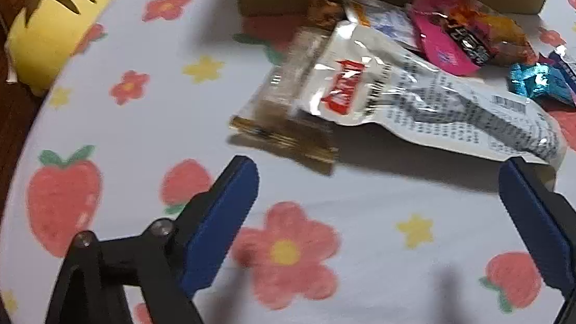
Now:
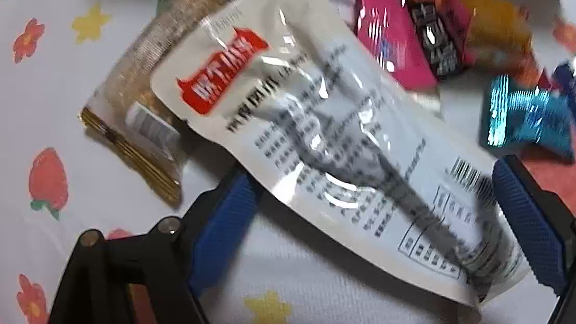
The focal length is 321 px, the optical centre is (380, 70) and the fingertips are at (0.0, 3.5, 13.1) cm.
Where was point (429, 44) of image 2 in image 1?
[468, 48]
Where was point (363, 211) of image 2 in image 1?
[462, 132]
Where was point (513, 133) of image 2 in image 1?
[531, 90]
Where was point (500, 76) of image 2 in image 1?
[513, 64]
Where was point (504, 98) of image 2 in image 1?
[519, 74]
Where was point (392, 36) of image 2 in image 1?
[443, 49]
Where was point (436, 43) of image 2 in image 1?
[472, 47]
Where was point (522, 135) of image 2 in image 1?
[537, 90]
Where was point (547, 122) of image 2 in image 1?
[551, 81]
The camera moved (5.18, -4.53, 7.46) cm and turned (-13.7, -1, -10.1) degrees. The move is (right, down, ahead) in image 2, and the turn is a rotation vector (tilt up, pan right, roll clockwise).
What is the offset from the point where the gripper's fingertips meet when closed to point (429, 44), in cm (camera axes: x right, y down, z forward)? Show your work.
Match in image 1: (468, 48)
Lens distortion: small
Corrected for the turn = (468, 48) rotated by (13.7, 1, 10.1) degrees = (487, -14)
Disparity in x = 487 - 429 = 58 px
Pixels from centre = 487 - 380 = 107 px
Depth = (focal length * move right - pixels from centre * move ahead) / disparity = (321 * 5.18 - 107 * 7.46) / 58 = (1662.78 - 798.22) / 58 = 864.56 / 58 = 14.9 cm
Right of the camera = (x - centre x) * depth / focal length = (429 - 380) * 14.9 / 321 = 2.3 cm
Down from the camera = (y - centre y) * depth / focal length = (44 - 70) * 14.9 / 321 = -1.2 cm
From the fingertips = (right, down, depth) - fingertips = (2.3, -1.2, 14.9) - (0.0, 3.5, 13.1) = (2.3, -4.7, 1.8) cm
Is that point where the fingertips would close? no
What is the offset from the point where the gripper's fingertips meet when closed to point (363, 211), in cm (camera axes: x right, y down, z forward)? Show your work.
Match in image 1: (462, 132)
Lens distortion: small
Corrected for the turn = (462, 132) rotated by (13.7, 1, 10.1) degrees = (461, 69)
Disparity in y = 69 - 211 = -142 px
Pixels from centre = 69 - 70 = -1 px
Depth = (focal length * move down - pixels from centre * move ahead) / disparity = (321 * (-4.53) - (-1) * 7.46) / (-142) = (-1454.13 - (-7.46)) / (-142) = -1446.67 / (-142) = 10.2 cm
Right of the camera: about -0.6 cm
Down from the camera: about 4.7 cm
From the fingertips = (right, down, depth) - fingertips = (-0.6, 4.7, 10.2) - (0.0, 3.5, 13.1) = (-0.6, 1.2, -2.9) cm
Is that point where the fingertips would close? maybe
